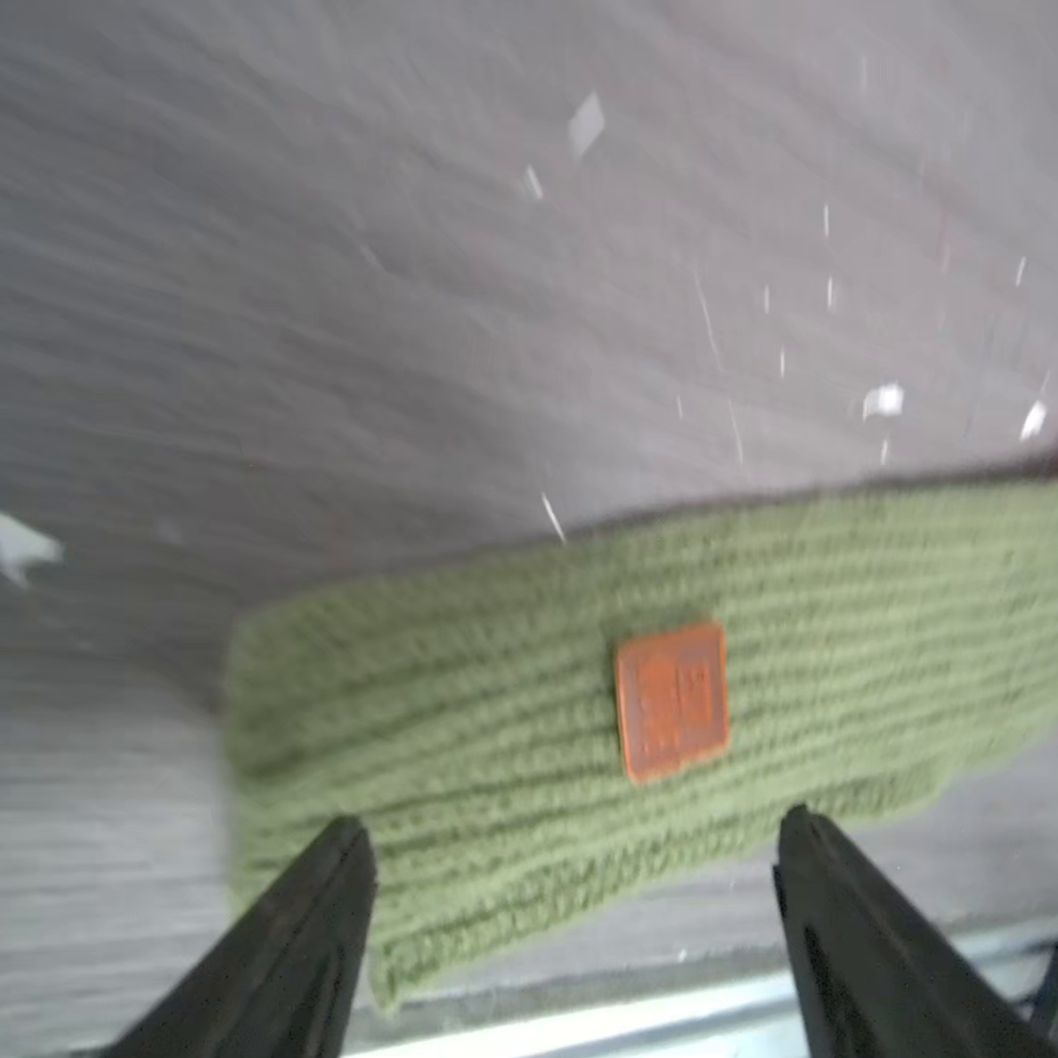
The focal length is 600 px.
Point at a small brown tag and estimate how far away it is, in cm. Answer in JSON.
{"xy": [673, 714], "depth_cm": 15.8}
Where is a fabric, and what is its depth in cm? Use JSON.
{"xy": [923, 617], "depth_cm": 20.0}
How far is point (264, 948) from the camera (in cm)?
6.9
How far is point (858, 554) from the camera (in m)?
0.183
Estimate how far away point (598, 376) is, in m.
0.137
